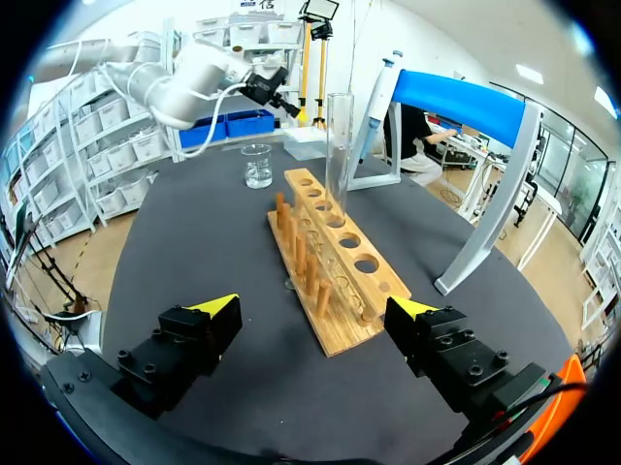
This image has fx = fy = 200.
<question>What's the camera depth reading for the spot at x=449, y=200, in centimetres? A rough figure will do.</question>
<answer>198 centimetres</answer>
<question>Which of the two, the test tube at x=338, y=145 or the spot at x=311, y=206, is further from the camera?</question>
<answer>the spot at x=311, y=206</answer>
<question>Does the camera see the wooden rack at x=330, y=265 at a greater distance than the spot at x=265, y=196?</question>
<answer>nope</answer>
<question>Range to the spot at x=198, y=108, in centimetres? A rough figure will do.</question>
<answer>30 centimetres</answer>
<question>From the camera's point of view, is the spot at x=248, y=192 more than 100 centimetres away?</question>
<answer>nope</answer>
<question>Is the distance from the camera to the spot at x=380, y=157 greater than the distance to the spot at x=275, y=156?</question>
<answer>yep</answer>
